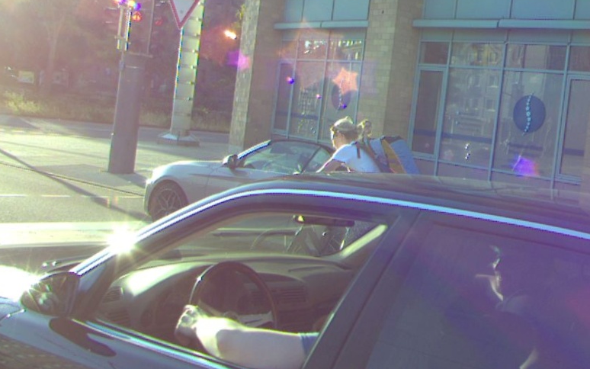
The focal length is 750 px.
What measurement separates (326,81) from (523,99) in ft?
19.5

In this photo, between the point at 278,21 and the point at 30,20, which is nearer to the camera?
the point at 278,21

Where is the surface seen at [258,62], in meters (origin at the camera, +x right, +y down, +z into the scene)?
(-0.94, -3.12, 20.12)

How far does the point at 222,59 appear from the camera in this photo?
65104mm

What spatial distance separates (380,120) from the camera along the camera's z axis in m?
15.7

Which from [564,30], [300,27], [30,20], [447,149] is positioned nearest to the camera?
[564,30]

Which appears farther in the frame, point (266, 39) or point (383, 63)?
point (266, 39)

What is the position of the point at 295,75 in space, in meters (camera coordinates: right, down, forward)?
(0.04, -2.75, 19.70)

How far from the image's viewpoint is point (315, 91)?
1893 centimetres

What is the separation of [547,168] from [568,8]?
113 inches

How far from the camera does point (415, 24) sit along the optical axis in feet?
51.3

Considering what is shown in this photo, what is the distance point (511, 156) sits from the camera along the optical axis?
1407 centimetres

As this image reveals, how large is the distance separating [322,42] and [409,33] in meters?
3.50

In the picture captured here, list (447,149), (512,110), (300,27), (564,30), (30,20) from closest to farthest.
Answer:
(564,30)
(512,110)
(447,149)
(300,27)
(30,20)

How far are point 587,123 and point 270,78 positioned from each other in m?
9.61

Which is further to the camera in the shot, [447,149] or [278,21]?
[278,21]

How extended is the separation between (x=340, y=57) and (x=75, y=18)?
3759 centimetres

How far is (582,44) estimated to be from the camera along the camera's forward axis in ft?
42.4

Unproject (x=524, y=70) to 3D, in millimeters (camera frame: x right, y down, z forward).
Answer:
(5345, -2545, 16929)

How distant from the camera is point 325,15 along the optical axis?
18.7m

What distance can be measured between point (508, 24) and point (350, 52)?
7.33m

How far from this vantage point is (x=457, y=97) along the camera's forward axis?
15.3m

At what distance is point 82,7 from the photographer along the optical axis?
2142 inches
